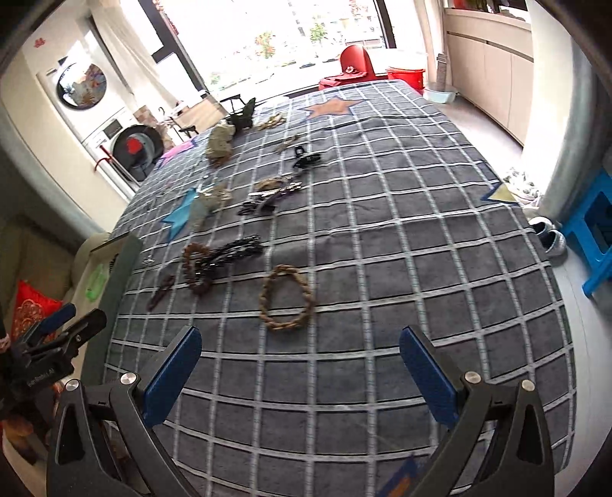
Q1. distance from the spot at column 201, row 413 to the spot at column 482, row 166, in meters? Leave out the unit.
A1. 0.404

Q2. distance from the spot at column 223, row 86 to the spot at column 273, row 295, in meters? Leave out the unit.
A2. 2.326

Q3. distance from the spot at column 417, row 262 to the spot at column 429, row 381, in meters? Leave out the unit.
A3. 0.126

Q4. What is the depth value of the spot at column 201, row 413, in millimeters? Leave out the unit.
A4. 163

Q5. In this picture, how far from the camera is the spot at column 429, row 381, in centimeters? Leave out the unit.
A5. 7.2

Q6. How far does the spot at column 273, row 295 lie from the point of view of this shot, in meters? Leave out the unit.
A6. 0.208

